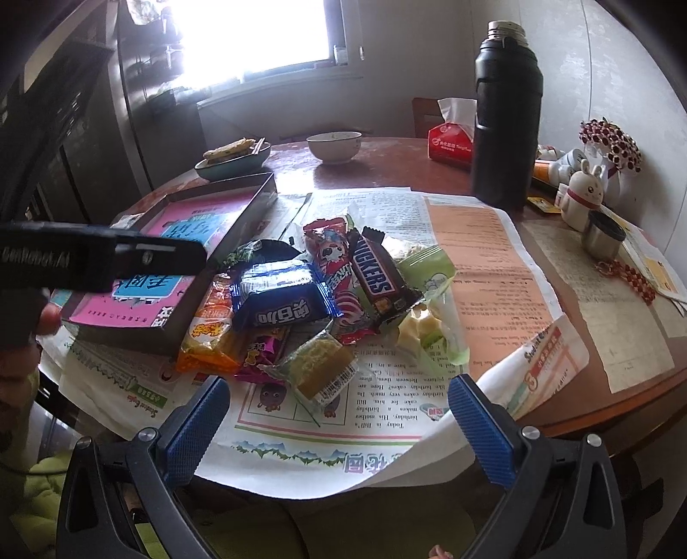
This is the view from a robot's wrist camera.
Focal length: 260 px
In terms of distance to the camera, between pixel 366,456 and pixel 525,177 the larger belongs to pixel 525,177.
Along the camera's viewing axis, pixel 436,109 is 941 millimeters out.
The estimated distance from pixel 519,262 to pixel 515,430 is 228 millimeters.
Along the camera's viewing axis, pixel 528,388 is 123 millimeters out.
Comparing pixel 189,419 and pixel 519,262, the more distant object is pixel 519,262.
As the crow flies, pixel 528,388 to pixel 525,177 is 316 millimeters.
